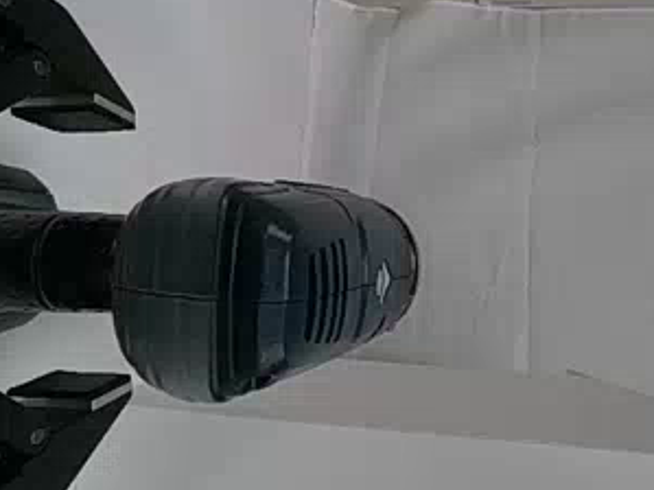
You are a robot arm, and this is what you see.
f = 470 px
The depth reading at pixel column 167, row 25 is 35.5 centimeters.
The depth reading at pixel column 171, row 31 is 36.0 centimeters.
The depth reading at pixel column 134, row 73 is 31.5 centimeters.
